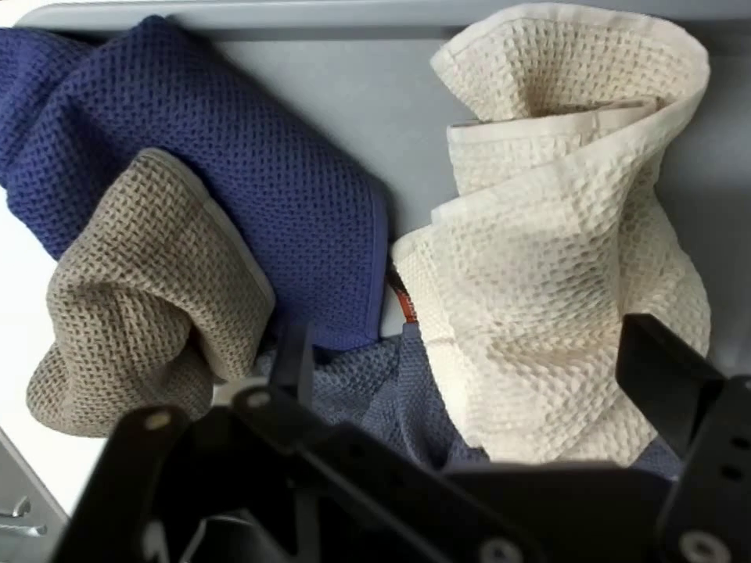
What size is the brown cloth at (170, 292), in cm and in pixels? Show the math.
True size ≈ 14.9 cm
Endpoints: (73, 435), (225, 212)
Size in the image = √((225 − 73)² + (435 − 212)²) = 270 px
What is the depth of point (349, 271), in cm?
31.6
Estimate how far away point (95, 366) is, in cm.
27.9
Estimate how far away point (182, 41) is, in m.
0.257
